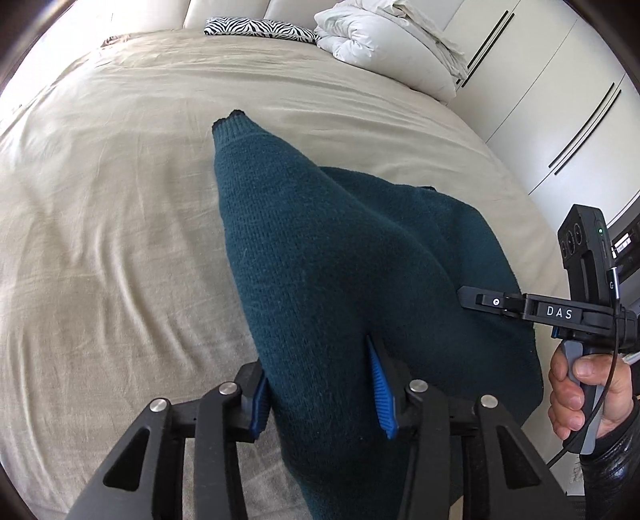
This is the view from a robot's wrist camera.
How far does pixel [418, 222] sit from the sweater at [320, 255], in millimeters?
Estimated: 123 mm.
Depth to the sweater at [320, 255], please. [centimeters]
Looks like 10.8 cm.
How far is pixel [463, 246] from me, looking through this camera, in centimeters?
20.3 cm, roughly.
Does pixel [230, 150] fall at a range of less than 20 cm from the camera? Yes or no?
yes
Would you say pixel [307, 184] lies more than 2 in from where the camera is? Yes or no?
yes
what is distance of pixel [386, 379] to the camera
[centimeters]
Looks like 8.2 cm.
